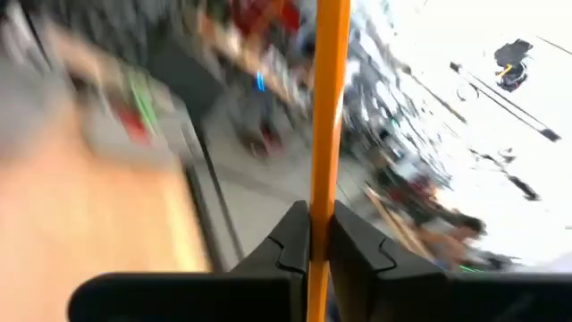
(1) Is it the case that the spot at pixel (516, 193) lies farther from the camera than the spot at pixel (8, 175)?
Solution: yes
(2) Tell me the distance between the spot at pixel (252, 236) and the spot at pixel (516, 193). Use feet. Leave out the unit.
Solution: 8.7
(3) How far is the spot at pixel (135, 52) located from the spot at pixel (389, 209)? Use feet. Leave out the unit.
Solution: 8.0
